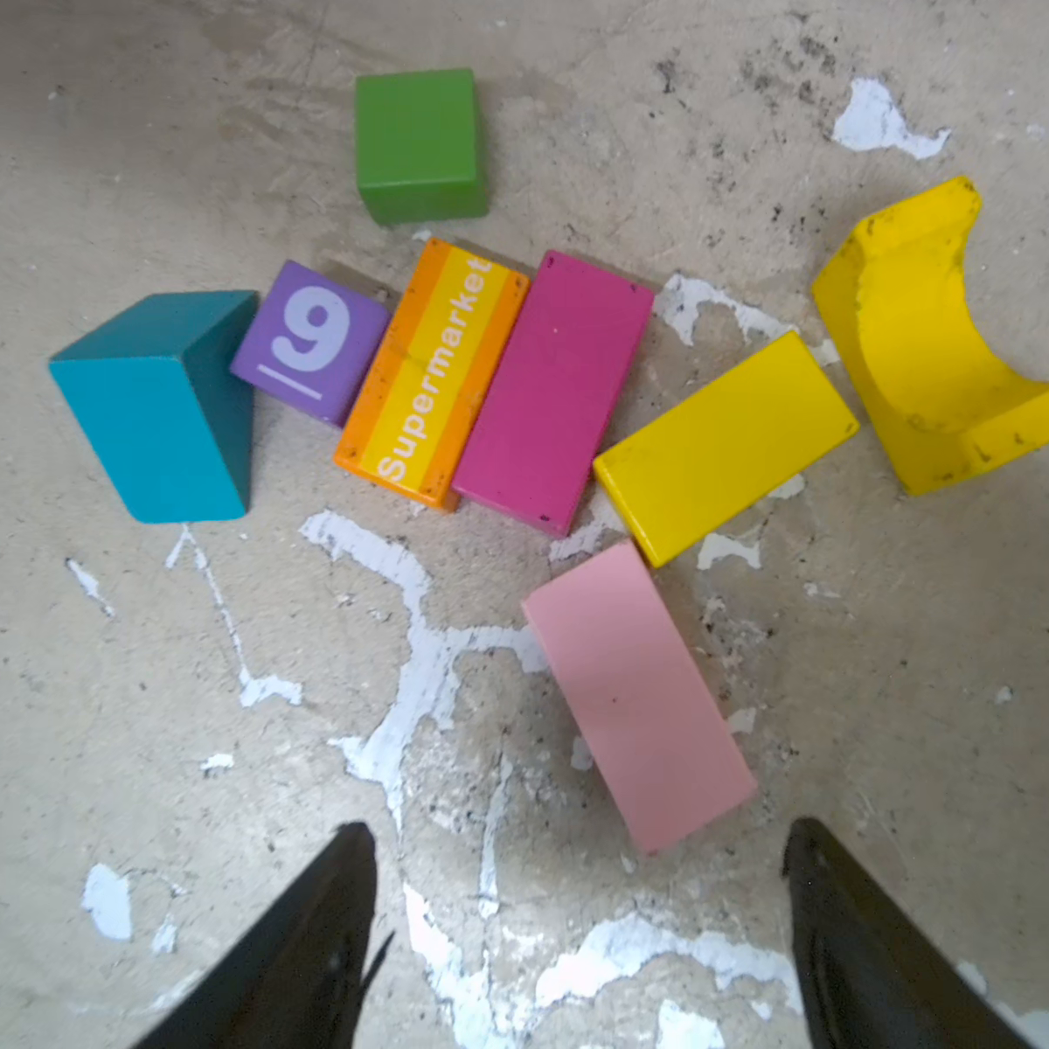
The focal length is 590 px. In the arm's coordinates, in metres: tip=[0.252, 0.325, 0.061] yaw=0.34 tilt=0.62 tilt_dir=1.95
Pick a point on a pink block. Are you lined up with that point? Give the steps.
Pink block: pixel (634, 697)
Spot straight below the gripper: (578, 775)
Gap right in the picture ≈ 0.013 m
Gap up in the picture ≈ 0.019 m
Picture right, in the arm's axes = (cos(yaw), sin(yaw)) = (cos(0.34), sin(0.34)) = (0.943, 0.333)
Picture up, in the arm's axes = (-sin(yaw), cos(yaw)) = (-0.333, 0.943)
Move = gap right * picture right + gap up * picture up = 0.013 * (0.943, 0.333) + 0.019 * (-0.333, 0.943) = (0.006, 0.022) m
Goal = tip + move = (0.252, 0.325) + (0.006, 0.022) = (0.258, 0.347) m
Length of the move = sqrt(0.006^2 + 0.022^2) = 0.023 m
Lined up (within 0.02 m)? 0.023 >= 0.02, so no
